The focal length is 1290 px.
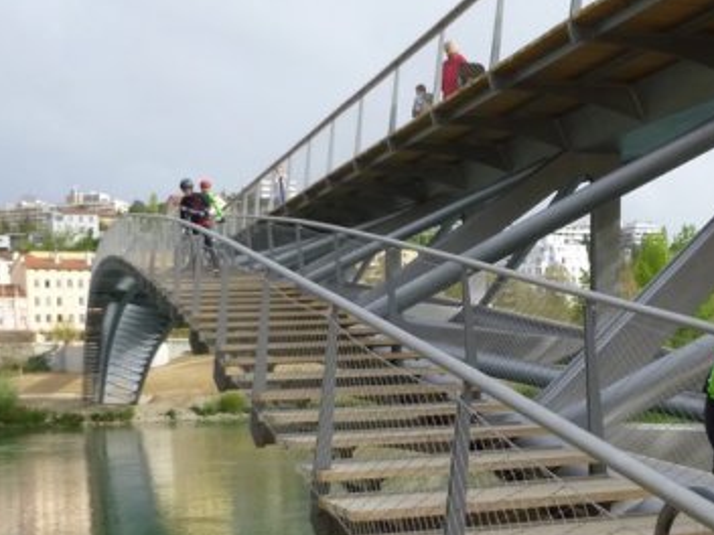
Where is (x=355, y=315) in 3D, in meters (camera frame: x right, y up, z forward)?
(0.00, -0.31, 8.51)

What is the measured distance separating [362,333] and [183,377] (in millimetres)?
50413

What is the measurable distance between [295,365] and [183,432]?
36.3 m

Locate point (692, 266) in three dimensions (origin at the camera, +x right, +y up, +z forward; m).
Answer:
(2.28, 0.01, 8.60)

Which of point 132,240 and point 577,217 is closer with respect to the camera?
point 577,217

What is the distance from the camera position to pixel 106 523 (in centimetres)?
2545

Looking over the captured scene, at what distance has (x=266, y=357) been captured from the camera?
11.6 meters

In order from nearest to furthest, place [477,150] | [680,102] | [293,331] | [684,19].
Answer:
[684,19] → [680,102] → [293,331] → [477,150]

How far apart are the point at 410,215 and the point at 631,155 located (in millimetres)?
7022

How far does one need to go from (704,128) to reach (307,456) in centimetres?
407

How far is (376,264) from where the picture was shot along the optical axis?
774 inches

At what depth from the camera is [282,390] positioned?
11329 mm

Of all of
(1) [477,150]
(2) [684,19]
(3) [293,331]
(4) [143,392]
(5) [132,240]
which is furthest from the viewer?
(4) [143,392]

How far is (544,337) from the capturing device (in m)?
11.4

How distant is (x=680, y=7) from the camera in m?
9.29

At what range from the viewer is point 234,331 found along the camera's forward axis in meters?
14.6

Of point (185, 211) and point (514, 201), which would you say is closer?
point (514, 201)

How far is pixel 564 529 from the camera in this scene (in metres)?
6.15

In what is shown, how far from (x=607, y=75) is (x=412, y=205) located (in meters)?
9.21

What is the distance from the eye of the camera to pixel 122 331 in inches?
1965

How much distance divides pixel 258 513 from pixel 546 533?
19.7m

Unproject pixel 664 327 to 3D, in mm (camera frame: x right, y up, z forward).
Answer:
(2021, -388, 8336)

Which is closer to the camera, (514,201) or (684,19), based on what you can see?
(684,19)
